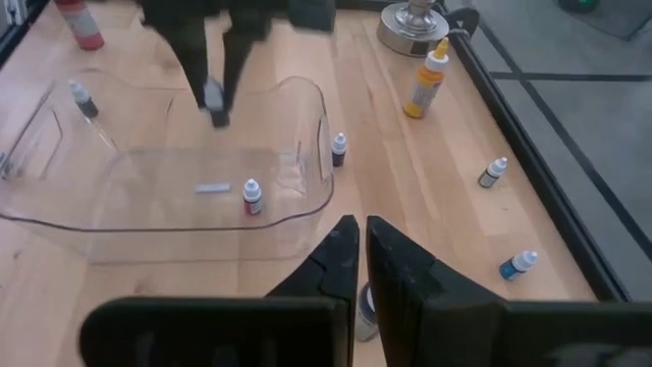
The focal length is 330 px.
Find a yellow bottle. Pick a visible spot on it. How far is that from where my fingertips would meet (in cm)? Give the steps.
Where the fingertips would meet: at (357, 240), depth ≈ 10.9 cm
Yellow bottle: at (431, 70), depth ≈ 42.6 cm
Forward = object depth - fingertip depth = 42.6 - 10.9 = 31.7 cm
Right of the fingertips ≈ 12.6 cm
Down from the fingertips ≈ -16.5 cm
Total distance = √(forward² + right² + down²) = √(31.7² + 12.6² + (-16.5)²) = 37.9 cm
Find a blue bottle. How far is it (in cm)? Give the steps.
Pixel: (520, 264)
Opposite edges: (501, 275), (536, 253)
Size in pixels = √((536 - 501)² + (275 - 253)²) = 41 px
Actual size ≈ 4.3 cm
Distance = focal length · actual size / size in pixels = 330 · 4.3 / 41 = 34.6 cm
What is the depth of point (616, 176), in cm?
175.5
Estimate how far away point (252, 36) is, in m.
0.244
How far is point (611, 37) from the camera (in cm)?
279.3
